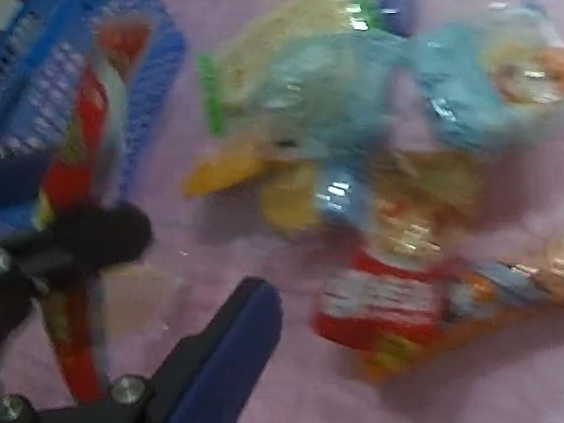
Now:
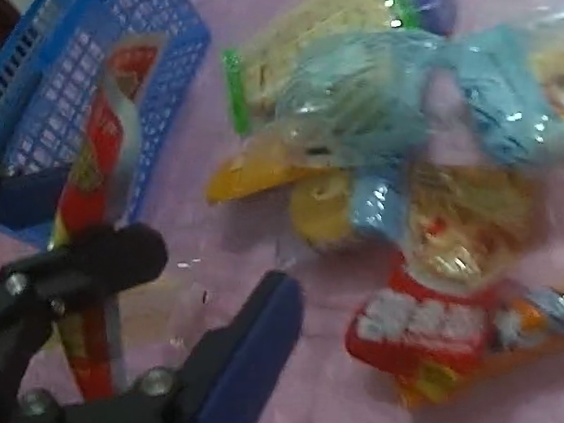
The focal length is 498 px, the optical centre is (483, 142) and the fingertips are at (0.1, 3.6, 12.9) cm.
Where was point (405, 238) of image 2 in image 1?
[366, 222]
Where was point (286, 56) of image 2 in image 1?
[258, 60]
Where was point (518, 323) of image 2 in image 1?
[472, 295]
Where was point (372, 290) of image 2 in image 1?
[336, 271]
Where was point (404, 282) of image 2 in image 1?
[365, 262]
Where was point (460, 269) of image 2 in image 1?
[417, 247]
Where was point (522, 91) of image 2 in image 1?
[474, 82]
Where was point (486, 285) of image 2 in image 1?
[441, 261]
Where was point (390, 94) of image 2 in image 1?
[353, 90]
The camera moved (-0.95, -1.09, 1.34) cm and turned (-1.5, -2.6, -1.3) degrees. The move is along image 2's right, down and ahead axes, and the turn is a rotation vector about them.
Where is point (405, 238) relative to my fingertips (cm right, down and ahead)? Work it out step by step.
Same point in image 1: (366, 222)
Lens distortion: small
With the camera's turn undone = (366, 222) rotated by (1.5, 2.6, 1.3) degrees = (388, 206)
Shift in y = 206 - 238 = -32 px
Pixels from centre = 206 - 142 = 64 px
Depth = (focal length × move down - pixels from centre × move ahead) / shift = (498 × (-1.09) - 64 × 1.34) / (-32) = (-542.82 - 85.76) / (-32) = -628.58 / (-32) = 19.6 cm
Right of the camera ≈ -3.2 cm
Down from the camera ≈ 3.9 cm
From the fingertips = (right, down, depth) - fingertips = (-3.2, 3.9, 19.6) - (0.1, 3.6, 12.9) = (-3.3, 0.3, 6.7) cm
Between the fingers? no
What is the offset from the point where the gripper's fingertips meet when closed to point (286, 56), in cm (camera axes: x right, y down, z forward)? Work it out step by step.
Same point in image 1: (258, 60)
Lens distortion: too large to triangulate
Depth by eye ≈ 28.0 cm
Right of the camera ≈ -11.9 cm
Down from the camera ≈ -5.2 cm
From the fingertips = (right, down, depth) - fingertips = (-11.9, -5.2, 28.0) - (0.1, 3.6, 12.9) = (-12.0, -8.8, 15.1) cm
Between the fingers? no
